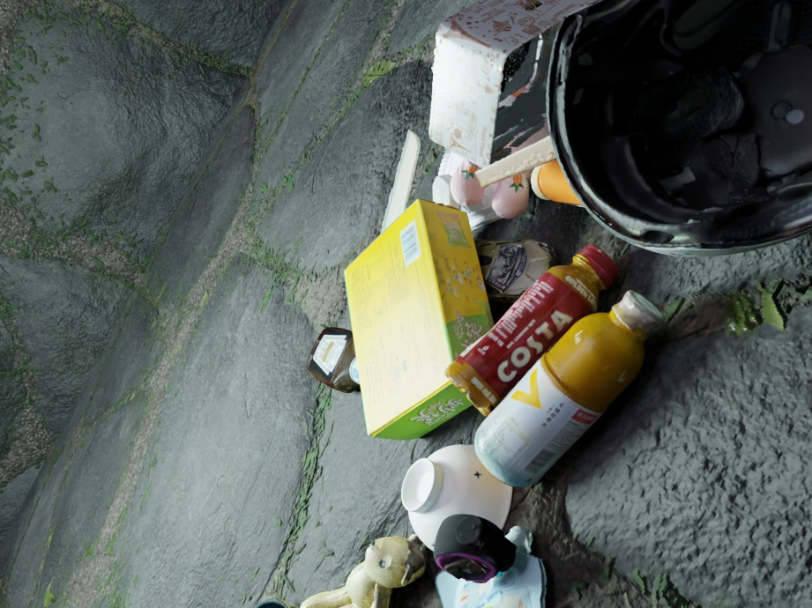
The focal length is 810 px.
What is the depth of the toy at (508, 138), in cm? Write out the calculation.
Endpoints: (515, 79), (472, 227)
True size ~ 16.7 cm
Size in pixels = sqrt((515 - 472)**2 + (227 - 79)**2) = 154 px
Depth = focal length * true size / size in pixels = 810 * 16.7 / 154 = 87.8 cm
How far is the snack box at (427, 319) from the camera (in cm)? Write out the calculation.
Endpoints: (413, 202), (445, 422)
True size ~ 23.6 cm
Size in pixels = sqrt((445 - 413)**2 + (422 - 202)**2) = 222 px
Depth = focal length * true size / size in pixels = 810 * 23.6 / 222 = 86.1 cm
